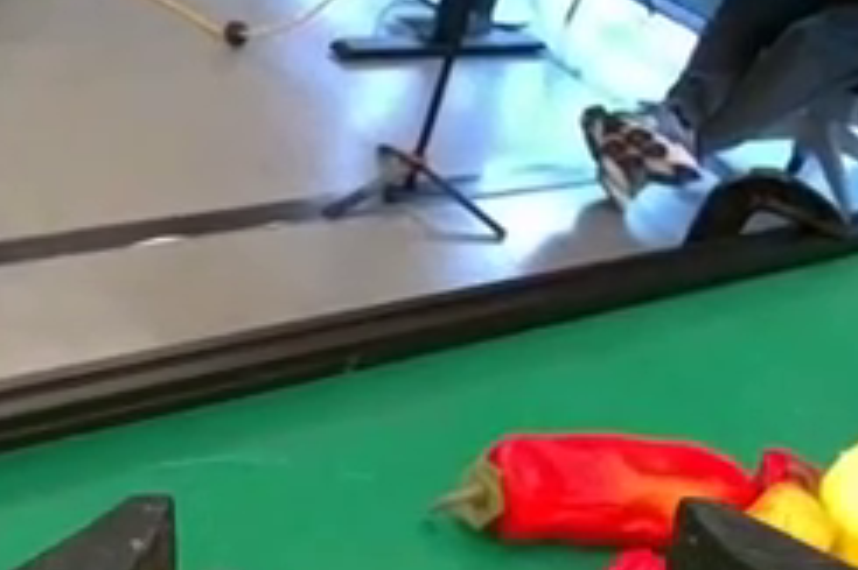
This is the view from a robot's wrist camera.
What's the actual width across the red pepper located at (572, 491)? [cm] Format: JSON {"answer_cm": 3.9}
Estimate how far from the lens the red pepper located at (572, 491) is. [cm] Format: JSON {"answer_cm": 39.9}
